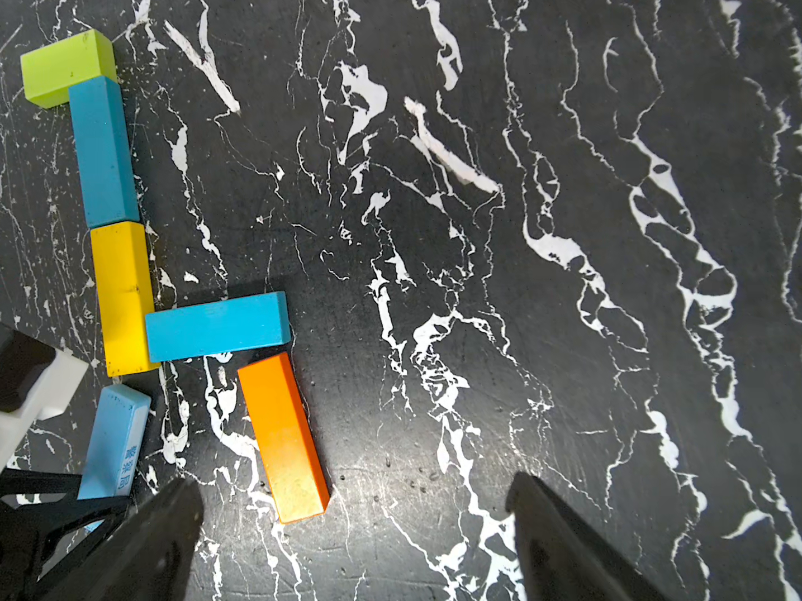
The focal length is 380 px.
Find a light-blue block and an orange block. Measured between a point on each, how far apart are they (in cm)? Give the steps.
Light-blue block: at (235, 324), depth ≈ 22.6 cm
Orange block: at (269, 385), depth ≈ 22.3 cm
Gap in the image plane ≈ 3.9 cm
Depth gap = 22.6 − 22.3 = 0.3 cm
Straight-line distance = √(gap in the image plane² + depth gap²) = √(3.9² + 0.3²) = 3.9 cm
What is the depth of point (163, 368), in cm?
25.2
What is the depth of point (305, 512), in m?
0.22
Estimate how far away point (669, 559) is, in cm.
19.6
